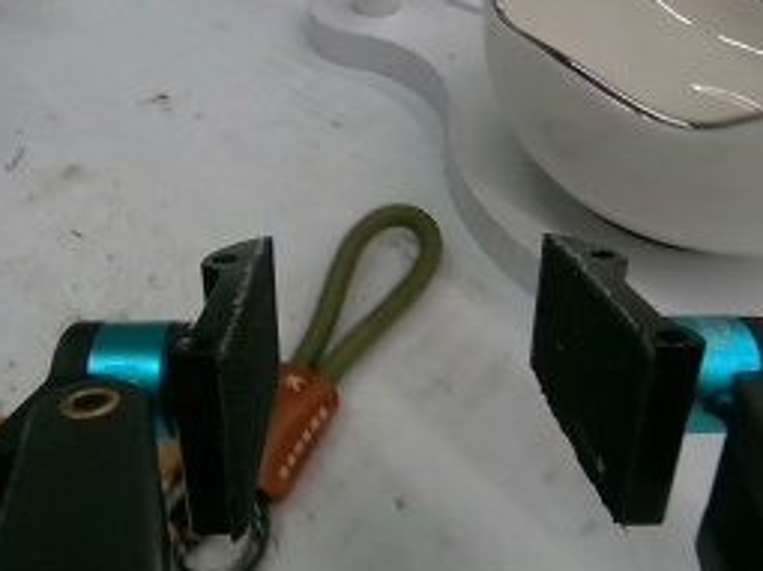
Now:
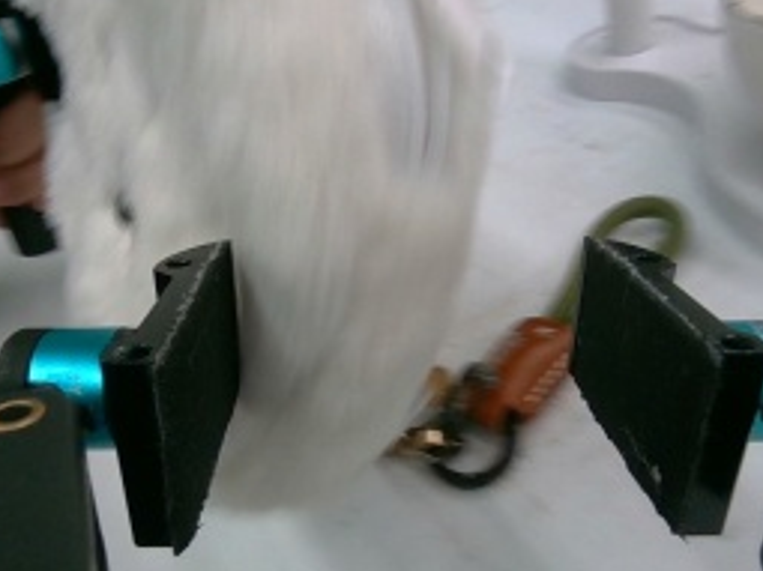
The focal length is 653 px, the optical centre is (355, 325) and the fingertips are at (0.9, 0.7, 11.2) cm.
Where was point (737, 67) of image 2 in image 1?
[489, 60]
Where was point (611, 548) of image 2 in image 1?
out of view
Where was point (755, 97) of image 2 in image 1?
[506, 99]
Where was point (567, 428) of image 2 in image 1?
[324, 501]
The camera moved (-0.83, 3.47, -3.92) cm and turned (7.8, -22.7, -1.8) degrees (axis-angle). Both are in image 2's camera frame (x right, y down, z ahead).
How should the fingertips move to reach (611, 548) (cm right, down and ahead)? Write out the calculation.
Match in image 1: out of view, so can't triangulate
Depth by eye ≈ 15.4 cm
Right of the camera = (x - centre x) × depth / focal length = (611 - 355) × 15.4 / 653 = 6.0 cm
Down from the camera = (y - centre y) × depth / focal length = (548 - 325) × 15.4 / 653 = 5.3 cm
From the fingertips = (right, down, depth) - fingertips = (6.0, 5.3, 15.4) - (0.9, 0.7, 11.2) = (5.1, 4.6, 4.2) cm
Between the fingers? no
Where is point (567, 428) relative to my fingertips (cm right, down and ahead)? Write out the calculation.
Match in image 1: (324, 501)
Lens distortion: small
Without the rotation = (324, 501) rotated by (-7.8, 22.7, 1.8) degrees = (590, 620)
Disparity in y = 620 - 428 = 192 px
Pixels from centre = 620 - 325 = 295 px
Depth = (focal length × move down - pixels from centre × move ahead) / disparity = (653 × 3.47 - 295 × (-3.92)) / 192 = (2265.91 - (-1156.4)) / 192 = 3422.31 / 192 = 17.8 cm
Right of the camera = (x - centre x) × depth / focal length = (567 - 355) × 17.8 / 653 = 5.8 cm
Down from the camera = (y - centre y) × depth / focal length = (428 - 325) × 17.8 / 653 = 2.8 cm
From the fingertips = (right, down, depth) - fingertips = (5.8, 2.8, 17.8) - (0.9, 0.7, 11.2) = (4.9, 2.1, 6.6) cm
Between the fingers? no
